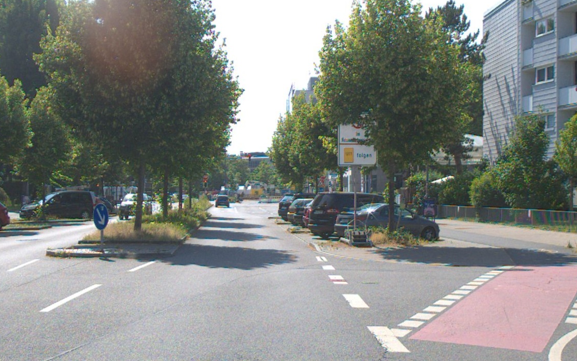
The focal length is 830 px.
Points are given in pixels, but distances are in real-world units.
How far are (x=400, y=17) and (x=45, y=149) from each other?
26.4 meters

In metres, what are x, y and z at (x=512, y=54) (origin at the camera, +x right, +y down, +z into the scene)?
(15.18, -8.17, 57.17)

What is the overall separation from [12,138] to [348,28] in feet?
56.7

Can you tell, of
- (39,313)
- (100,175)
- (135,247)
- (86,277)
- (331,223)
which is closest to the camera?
(39,313)

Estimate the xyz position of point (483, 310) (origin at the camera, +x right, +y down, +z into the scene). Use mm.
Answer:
(2623, 1668, 11269)

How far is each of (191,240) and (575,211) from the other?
19.3 m

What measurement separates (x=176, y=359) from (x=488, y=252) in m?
16.5

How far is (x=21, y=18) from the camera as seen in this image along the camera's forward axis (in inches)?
3096

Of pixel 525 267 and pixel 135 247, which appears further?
pixel 135 247

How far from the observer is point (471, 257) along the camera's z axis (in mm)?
21323

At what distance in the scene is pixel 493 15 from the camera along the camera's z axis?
61418 millimetres

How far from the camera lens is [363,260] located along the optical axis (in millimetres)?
20404

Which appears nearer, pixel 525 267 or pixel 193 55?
pixel 525 267

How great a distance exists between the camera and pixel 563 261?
65.8 ft

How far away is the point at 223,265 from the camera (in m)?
17.7

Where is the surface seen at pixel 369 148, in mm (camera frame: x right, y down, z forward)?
(2520, -940, 26029)

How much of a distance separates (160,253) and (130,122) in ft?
18.9

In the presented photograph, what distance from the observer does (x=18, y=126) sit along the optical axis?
36.2 meters

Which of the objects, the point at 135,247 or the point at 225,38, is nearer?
the point at 135,247

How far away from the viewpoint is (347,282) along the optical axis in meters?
14.5

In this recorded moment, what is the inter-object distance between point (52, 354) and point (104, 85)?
59.8 ft

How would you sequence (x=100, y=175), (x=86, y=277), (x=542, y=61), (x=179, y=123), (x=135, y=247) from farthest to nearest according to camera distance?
(x=100, y=175) → (x=542, y=61) → (x=179, y=123) → (x=135, y=247) → (x=86, y=277)

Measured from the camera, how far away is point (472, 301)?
12.1 metres
